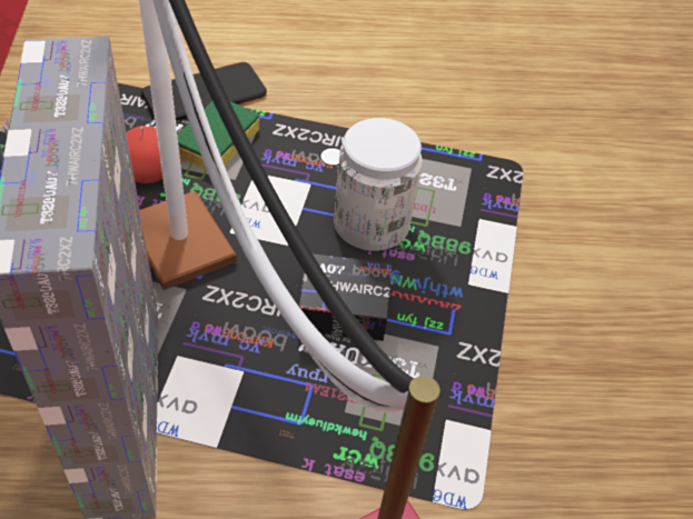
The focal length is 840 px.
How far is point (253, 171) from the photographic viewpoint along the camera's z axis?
562mm

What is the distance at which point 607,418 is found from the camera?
30.22 inches

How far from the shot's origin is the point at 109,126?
0.531 meters

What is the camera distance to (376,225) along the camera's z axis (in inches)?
32.94

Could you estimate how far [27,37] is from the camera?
1.068 meters

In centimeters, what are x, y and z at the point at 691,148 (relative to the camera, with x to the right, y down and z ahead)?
(40.9, -13.2, 101.3)

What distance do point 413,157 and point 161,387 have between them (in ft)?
1.036

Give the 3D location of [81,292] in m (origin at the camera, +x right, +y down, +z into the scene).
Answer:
(-0.142, 0.018, 0.444)

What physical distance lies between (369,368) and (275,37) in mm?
521

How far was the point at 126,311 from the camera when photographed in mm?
560

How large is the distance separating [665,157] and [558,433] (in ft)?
1.357

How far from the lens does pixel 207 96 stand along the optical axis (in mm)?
1002

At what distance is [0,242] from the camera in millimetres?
436

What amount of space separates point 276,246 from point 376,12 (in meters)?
0.446
